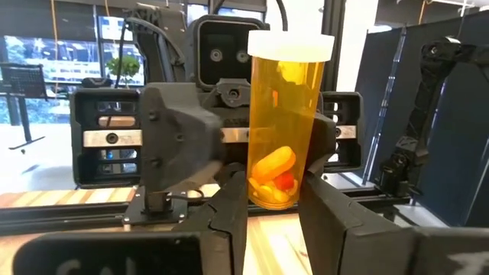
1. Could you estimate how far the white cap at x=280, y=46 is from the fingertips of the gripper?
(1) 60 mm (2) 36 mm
1
